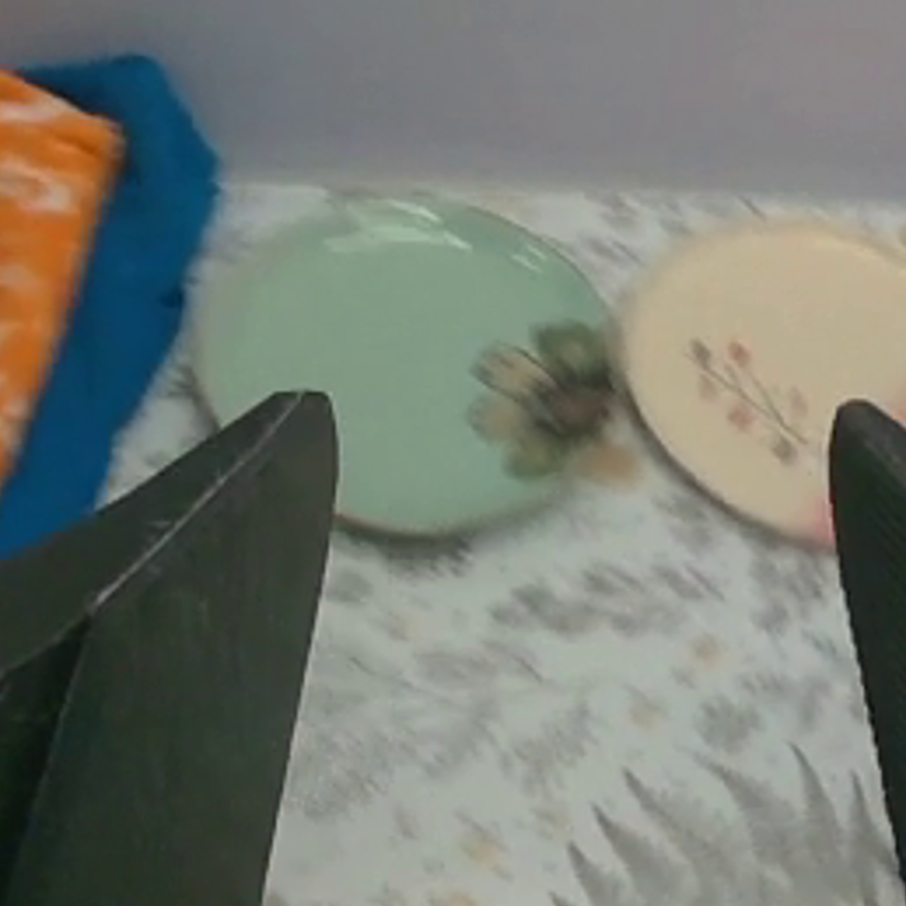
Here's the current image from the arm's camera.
Does the teal plate @ 446,330 have a width above 0.08 m?
(a) Yes
(b) No
(a)
Judging by the photo, is the teal plate @ 446,330 more to the left or more to the right than the round cream plate @ 764,323?
(a) left
(b) right
(a)
